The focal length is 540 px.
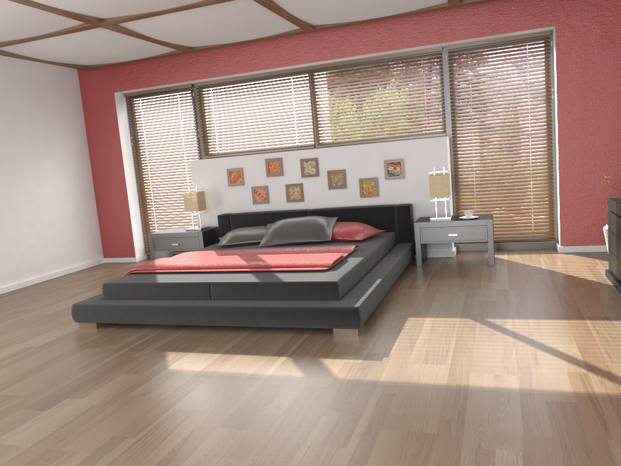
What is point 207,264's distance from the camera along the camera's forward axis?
4.16m

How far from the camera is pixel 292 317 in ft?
11.1

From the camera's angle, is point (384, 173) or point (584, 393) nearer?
point (584, 393)

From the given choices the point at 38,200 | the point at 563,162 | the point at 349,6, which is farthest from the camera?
the point at 38,200

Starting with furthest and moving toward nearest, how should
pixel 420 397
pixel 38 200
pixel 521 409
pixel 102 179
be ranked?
pixel 102 179 > pixel 38 200 > pixel 420 397 > pixel 521 409

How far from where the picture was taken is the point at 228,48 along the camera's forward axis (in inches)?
235

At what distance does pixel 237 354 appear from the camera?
3153mm

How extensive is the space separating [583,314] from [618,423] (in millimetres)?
1403

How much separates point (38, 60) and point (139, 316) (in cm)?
346

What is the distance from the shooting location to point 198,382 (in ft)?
9.12

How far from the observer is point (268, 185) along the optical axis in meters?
5.96

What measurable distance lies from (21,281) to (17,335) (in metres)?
2.07

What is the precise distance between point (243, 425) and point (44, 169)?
4959 mm

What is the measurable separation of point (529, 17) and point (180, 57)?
3720 millimetres

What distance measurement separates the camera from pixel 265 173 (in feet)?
19.5

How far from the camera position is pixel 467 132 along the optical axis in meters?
5.46

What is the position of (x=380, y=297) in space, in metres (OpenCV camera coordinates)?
(0.49, 0.45, 3.79)

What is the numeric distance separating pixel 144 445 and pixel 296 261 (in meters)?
1.97

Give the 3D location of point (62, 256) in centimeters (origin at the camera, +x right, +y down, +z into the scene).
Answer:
(-292, 28, 633)

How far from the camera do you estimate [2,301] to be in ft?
16.9

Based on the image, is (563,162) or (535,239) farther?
(535,239)

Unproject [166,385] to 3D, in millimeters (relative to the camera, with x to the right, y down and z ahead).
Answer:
(-744, 787, 2776)

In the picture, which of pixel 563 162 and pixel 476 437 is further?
pixel 563 162
